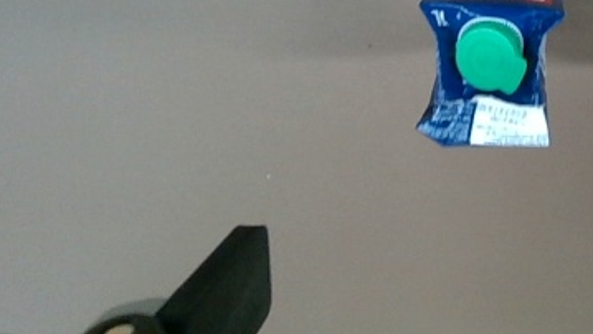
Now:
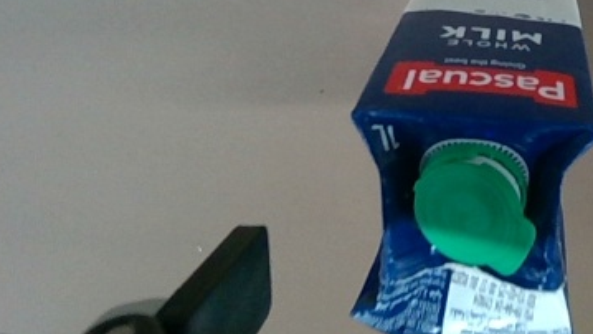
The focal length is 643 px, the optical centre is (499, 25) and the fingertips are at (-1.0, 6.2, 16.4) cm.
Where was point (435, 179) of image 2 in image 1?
[468, 39]
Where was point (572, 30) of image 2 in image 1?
out of view
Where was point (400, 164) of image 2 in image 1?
[447, 37]
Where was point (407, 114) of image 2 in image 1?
[451, 5]
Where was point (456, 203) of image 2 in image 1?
[481, 51]
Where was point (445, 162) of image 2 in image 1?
[474, 30]
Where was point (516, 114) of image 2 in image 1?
[516, 5]
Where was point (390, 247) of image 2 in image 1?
[441, 82]
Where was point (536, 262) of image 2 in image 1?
[527, 89]
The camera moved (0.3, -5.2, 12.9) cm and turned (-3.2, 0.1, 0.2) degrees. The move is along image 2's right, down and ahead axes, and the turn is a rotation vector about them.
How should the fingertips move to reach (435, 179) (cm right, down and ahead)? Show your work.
Match in image 1: (468, 39)
Lens distortion: small
Corrected for the turn = (468, 39) rotated by (3.2, -0.1, -0.2) degrees = (467, 3)
Parallax in y = 3 − 179 = -176 px
Pixels from centre = 3 − 25 = -22 px
Depth = (focal length × move down − pixels from centre × move ahead) / parallax = (643 × (-5.2) − (-22) × 12.9) / (-176) = (-3343.6 − (-283.8)) / (-176) = -3059.8 / (-176) = 17.4 cm
Right of the camera = (x − centre x) × depth / focal length = (435 − 499) × 17.4 / 643 = -1.7 cm
Down from the camera = (y − centre y) × depth / focal length = (179 − 25) × 17.4 / 643 = 4.2 cm
From the fingertips = (right, down, depth) − fingertips = (-1.7, 4.2, 17.4) − (-1.0, 6.2, 16.4) = (-0.7, -2.0, 1.0) cm
Would closing now pinch that exact spot? no
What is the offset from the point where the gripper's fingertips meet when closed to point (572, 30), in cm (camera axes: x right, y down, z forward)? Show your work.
Match in image 1: out of view, so can't triangulate
Depth by eye ≈ 24.6 cm
Right of the camera = (x − centre x) × depth / focal length = (572 − 499) × 24.6 / 643 = 2.8 cm
Down from the camera = (y − centre y) × depth / focal length = (30 − 25) × 24.6 / 643 = 0.2 cm
From the fingertips = (right, down, depth) − fingertips = (2.8, 0.2, 24.6) − (-1.0, 6.2, 16.4) = (3.8, -6.0, 8.2) cm
Would closing now pinch that exact spot? no
